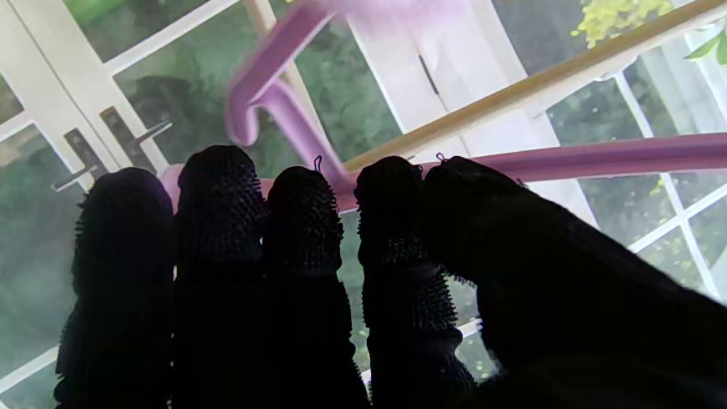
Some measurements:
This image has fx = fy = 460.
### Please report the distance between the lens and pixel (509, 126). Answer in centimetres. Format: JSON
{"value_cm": 44.3}

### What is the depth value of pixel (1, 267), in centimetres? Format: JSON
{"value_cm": 43.8}

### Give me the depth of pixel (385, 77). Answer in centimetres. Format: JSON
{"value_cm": 42.3}

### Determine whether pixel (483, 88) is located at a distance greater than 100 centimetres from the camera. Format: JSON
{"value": false}

